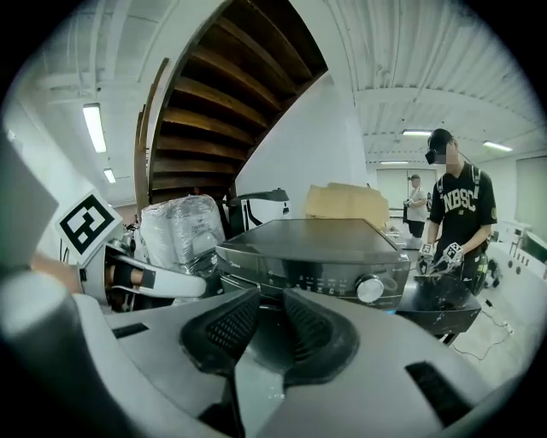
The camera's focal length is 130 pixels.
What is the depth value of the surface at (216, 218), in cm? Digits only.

95

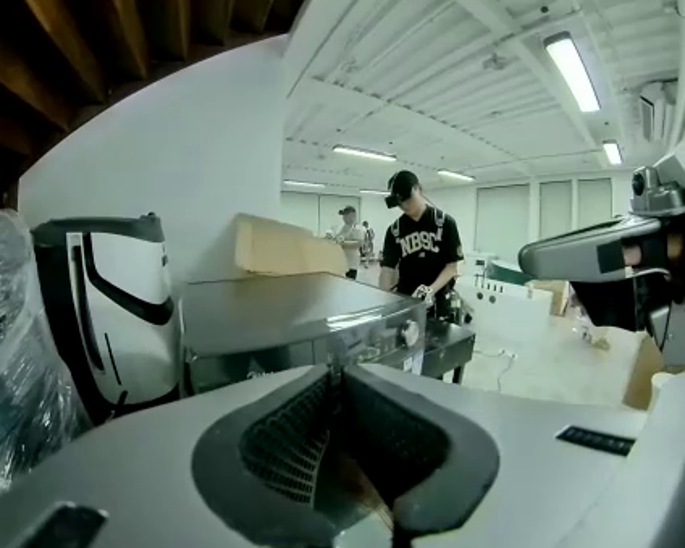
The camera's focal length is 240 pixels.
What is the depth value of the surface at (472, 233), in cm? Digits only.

543

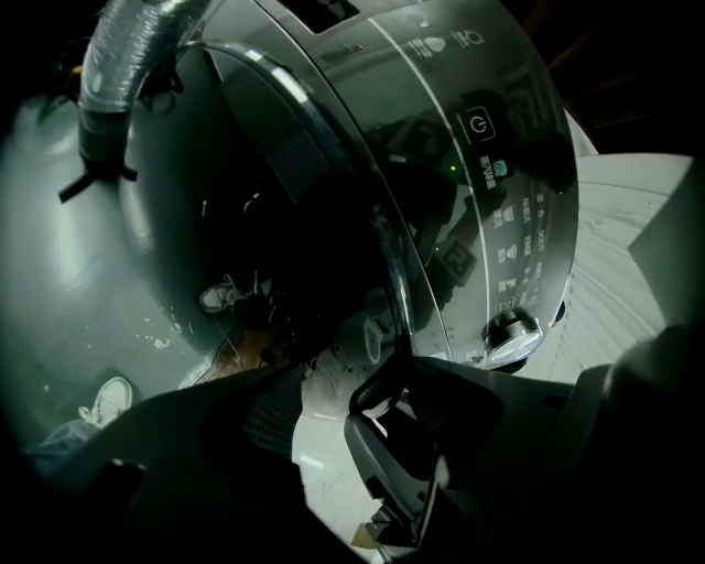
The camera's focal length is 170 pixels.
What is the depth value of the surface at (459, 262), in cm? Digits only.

10

